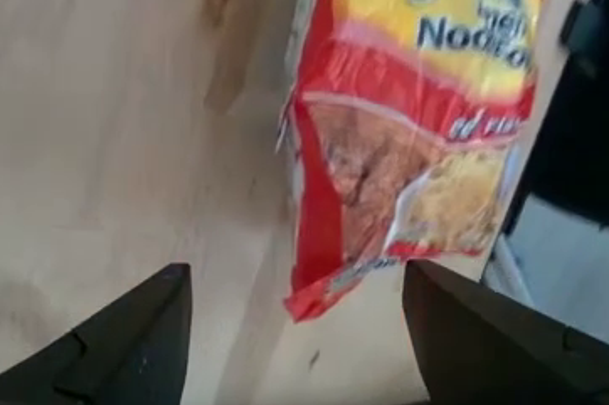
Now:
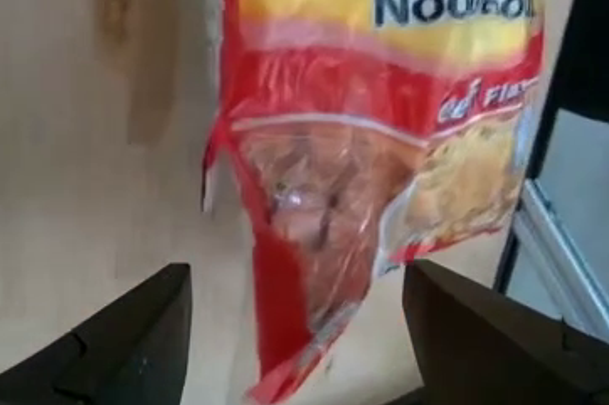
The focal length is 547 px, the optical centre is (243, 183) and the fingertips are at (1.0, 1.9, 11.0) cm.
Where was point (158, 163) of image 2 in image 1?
[220, 132]
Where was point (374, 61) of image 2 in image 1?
[413, 71]
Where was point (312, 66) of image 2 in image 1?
[369, 63]
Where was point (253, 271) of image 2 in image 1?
[300, 208]
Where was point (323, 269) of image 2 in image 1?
[353, 221]
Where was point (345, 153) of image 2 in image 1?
[381, 138]
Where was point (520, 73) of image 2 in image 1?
[515, 112]
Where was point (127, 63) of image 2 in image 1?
[217, 45]
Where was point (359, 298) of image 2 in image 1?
[372, 258]
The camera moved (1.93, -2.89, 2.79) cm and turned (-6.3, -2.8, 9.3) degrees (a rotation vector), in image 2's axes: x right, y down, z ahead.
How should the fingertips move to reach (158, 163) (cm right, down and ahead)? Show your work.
Match in image 1: (220, 132)
Lens distortion: small
With the camera's turn undone = (220, 132) rotated by (6.3, 2.8, -9.3) degrees = (234, 73)
Parallax in y = 73 − 163 = -90 px
Pixels from centre = 73 − 183 = -110 px
Depth = (focal length × move down − pixels from centre × move ahead) / parallax = (547 × (-2.89) − (-110) × 2.79) / (-90) = (-1580.83 − (-306.9)) / (-90) = -1273.93 / (-90) = 14.2 cm
Right of the camera = (x − centre x) × depth / focal length = (158 − 243) × 14.2 / 547 = -2.2 cm
Down from the camera = (y − centre y) × depth / focal length = (163 − 183) × 14.2 / 547 = -0.5 cm
From the fingertips = (right, down, depth) − fingertips = (-2.2, -0.5, 14.2) − (1.0, 1.9, 11.0) = (-3.2, -2.4, 3.2) cm
Would the fingertips close on that exact spot? no
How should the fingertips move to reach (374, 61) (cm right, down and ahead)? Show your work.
Match in image 1: (413, 71)
Lens distortion: small
With the camera's turn undone = (413, 71) rotated by (6.3, 2.8, -9.3) degrees = (422, -25)
Parallax in y = -25 − 61 = -86 px
Pixels from centre = -25 − 183 = -208 px
Depth = (focal length × move down − pixels from centre × move ahead) / parallax = (547 × (-2.89) − (-208) × 2.79) / (-86) = (-1580.83 − (-580.32)) / (-86) = -1000.51 / (-86) = 11.6 cm
Right of the camera = (x − centre x) × depth / focal length = (374 − 243) × 11.6 / 547 = 2.8 cm
Down from the camera = (y − centre y) × depth / focal length = (61 − 183) × 11.6 / 547 = -2.6 cm
From the fingertips = (right, down, depth) − fingertips = (2.8, -2.6, 11.6) − (1.0, 1.9, 11.0) = (1.8, -4.5, 0.6) cm
Would the fingertips close on that exact spot? no
